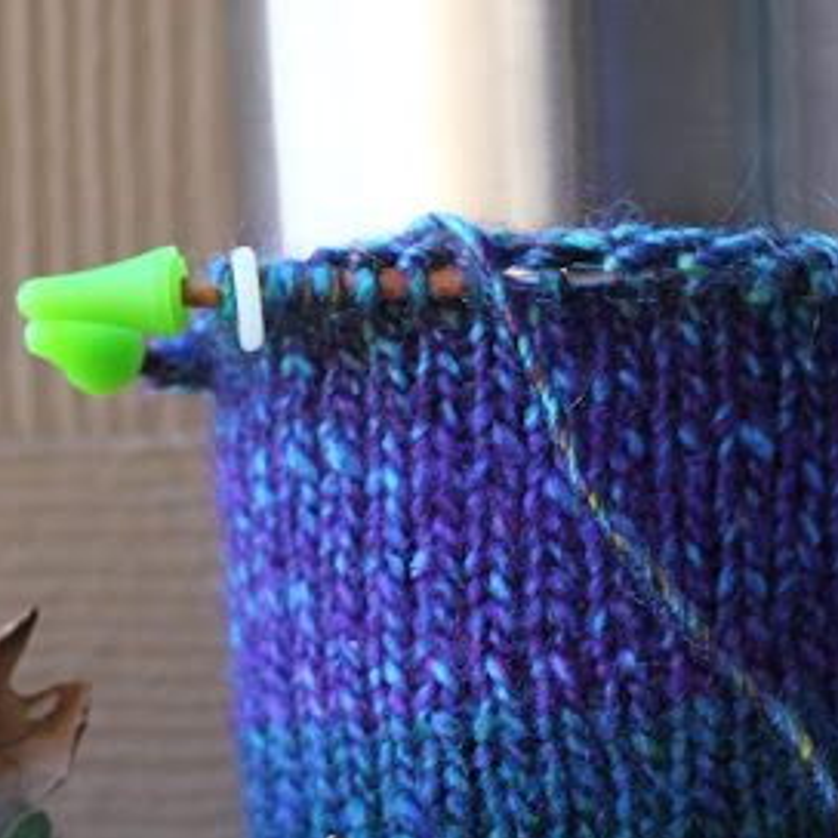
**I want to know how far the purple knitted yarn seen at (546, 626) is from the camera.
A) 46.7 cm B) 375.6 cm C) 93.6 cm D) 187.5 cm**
A

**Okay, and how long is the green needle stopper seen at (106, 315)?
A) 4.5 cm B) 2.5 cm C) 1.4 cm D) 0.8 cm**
B

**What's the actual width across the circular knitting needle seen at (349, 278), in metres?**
0.003 m.

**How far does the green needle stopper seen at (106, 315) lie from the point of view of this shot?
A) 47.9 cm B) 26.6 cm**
A

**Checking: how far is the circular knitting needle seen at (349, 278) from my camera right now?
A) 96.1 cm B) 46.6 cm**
B

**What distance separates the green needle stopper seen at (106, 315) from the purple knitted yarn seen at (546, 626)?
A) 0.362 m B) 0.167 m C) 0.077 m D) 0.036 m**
C

